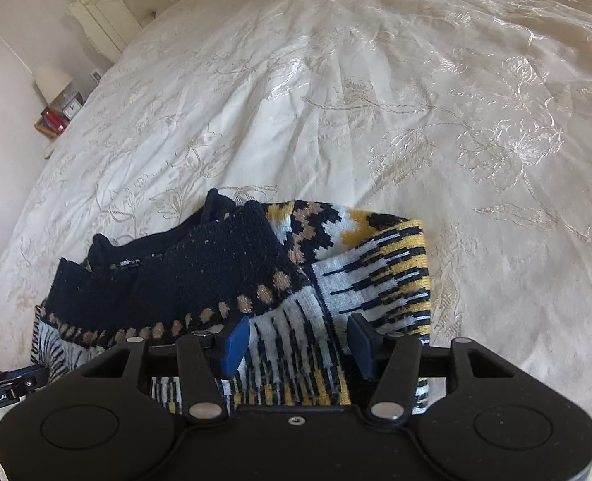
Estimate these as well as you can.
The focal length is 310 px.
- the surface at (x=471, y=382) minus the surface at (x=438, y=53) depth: -22.4 centimetres
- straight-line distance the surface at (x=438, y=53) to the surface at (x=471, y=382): 35.9 centimetres
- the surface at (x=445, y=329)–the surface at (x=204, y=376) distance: 13.2 centimetres
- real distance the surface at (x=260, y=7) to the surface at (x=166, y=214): 71.0 centimetres
